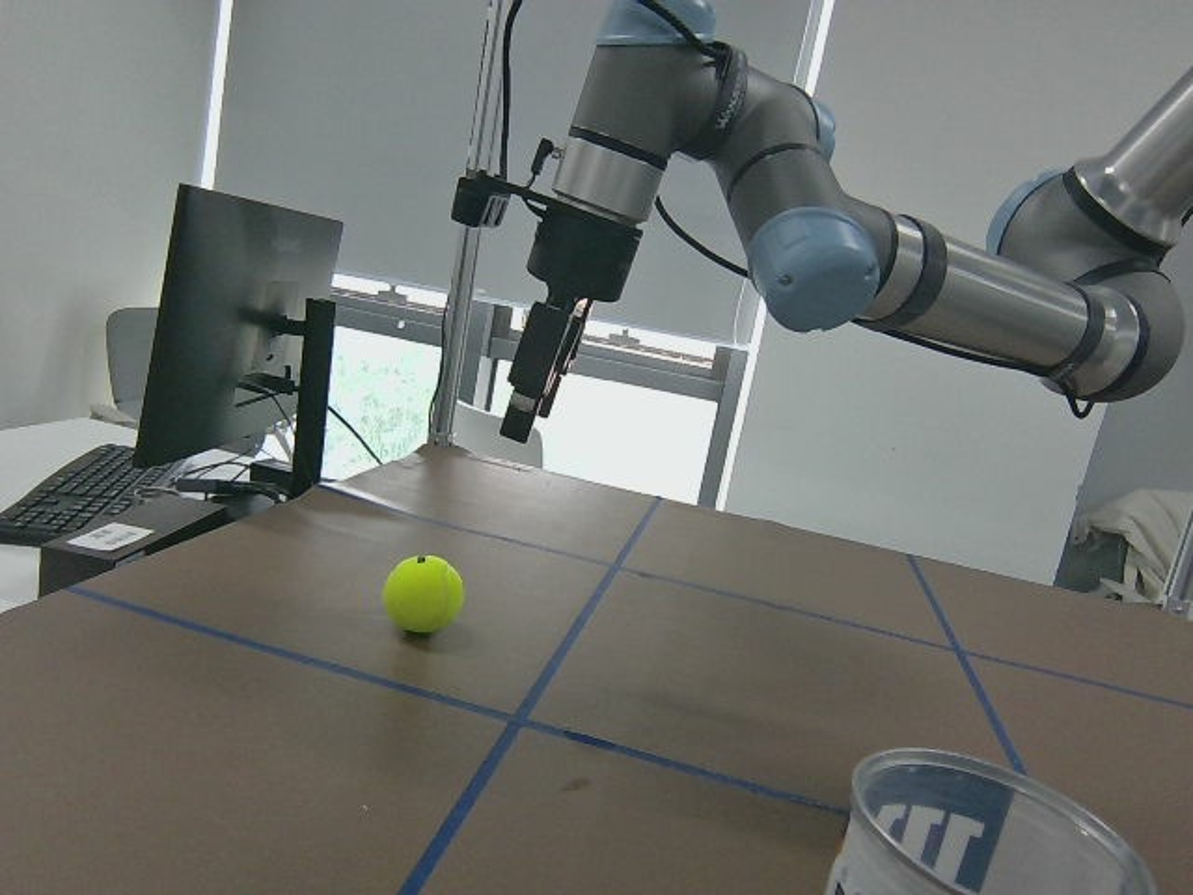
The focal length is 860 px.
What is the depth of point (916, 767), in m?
0.255
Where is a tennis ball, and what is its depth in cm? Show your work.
Position in the image: (424, 588)
Opposite edges: (383, 594), (463, 594)
Size in pixels = 463 - 383 = 80 px
True size ≈ 6.8 cm
Depth = focal length · true size / size in pixels = 860 · 6.8 / 80 = 73.1 cm
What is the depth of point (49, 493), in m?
1.155
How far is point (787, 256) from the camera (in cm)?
56.4
